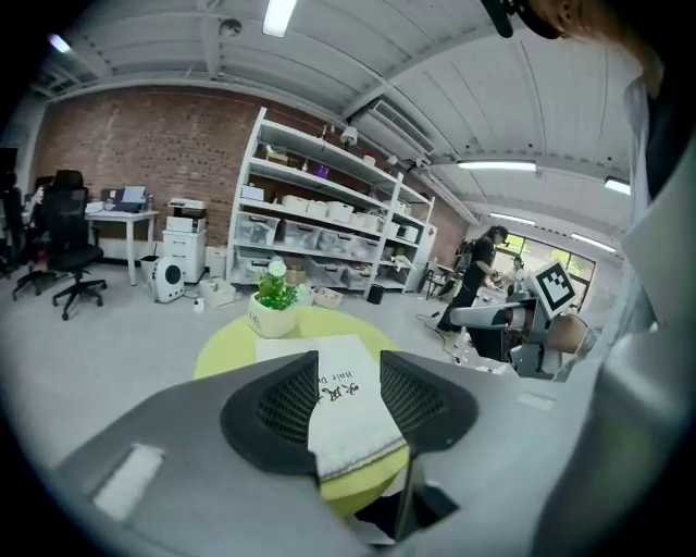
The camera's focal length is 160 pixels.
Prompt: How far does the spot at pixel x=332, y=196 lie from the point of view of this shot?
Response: About 93.2 inches.

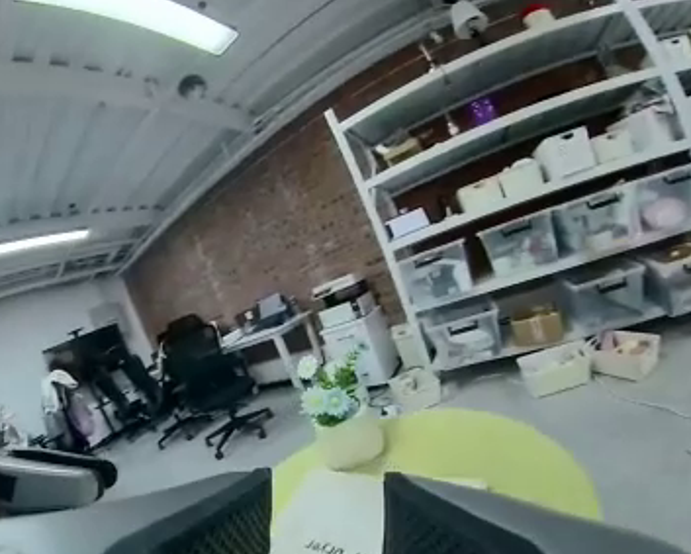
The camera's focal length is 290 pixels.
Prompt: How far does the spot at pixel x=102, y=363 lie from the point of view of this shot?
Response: About 127.2 inches.

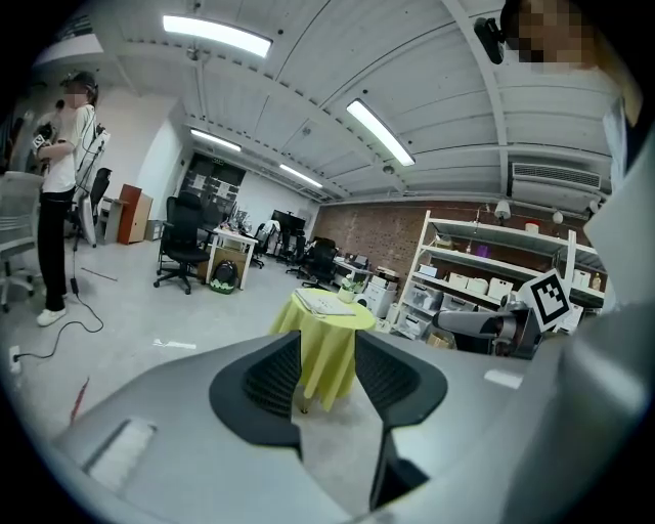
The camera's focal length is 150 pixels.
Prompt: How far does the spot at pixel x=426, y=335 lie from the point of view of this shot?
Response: About 66.7 inches.

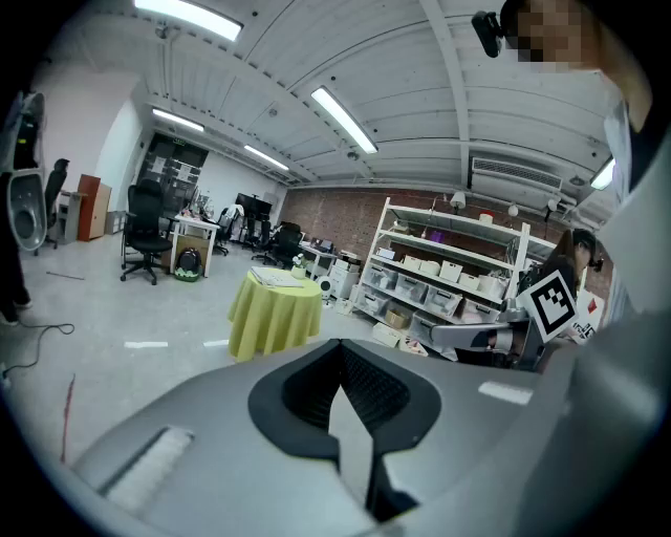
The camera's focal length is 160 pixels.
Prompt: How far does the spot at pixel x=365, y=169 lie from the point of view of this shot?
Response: About 121.8 inches.

